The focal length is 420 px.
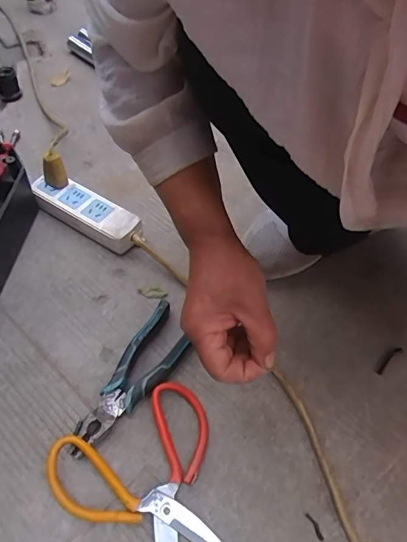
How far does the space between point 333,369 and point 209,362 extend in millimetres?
221

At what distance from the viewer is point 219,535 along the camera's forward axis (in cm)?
39.0

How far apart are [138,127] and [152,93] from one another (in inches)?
1.08

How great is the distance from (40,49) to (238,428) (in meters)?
0.875

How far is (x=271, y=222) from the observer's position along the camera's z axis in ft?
1.896

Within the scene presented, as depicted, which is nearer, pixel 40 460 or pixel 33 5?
pixel 40 460

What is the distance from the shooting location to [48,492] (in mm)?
397

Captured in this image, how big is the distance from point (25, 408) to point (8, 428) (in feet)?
0.083

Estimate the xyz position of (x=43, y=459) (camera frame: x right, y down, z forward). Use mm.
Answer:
(-162, 192, 414)

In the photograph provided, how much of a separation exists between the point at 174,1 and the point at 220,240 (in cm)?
17.4

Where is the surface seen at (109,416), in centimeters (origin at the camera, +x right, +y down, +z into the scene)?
(-9.8, 15.2, 43.1)

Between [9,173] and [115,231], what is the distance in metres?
0.175

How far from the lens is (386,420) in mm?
471

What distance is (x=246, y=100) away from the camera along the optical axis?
0.836 feet

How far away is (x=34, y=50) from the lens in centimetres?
89.9

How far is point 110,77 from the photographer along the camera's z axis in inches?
13.95

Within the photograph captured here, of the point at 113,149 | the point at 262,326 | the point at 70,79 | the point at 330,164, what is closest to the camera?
the point at 330,164

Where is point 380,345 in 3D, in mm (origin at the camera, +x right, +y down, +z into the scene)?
(212, 91, 524)

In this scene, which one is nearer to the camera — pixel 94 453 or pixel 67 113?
pixel 94 453

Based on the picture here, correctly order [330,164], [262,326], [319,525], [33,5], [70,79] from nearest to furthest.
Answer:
1. [330,164]
2. [262,326]
3. [319,525]
4. [70,79]
5. [33,5]

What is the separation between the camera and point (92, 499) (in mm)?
399

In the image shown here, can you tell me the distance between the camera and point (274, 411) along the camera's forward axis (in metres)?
0.464

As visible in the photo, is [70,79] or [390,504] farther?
[70,79]
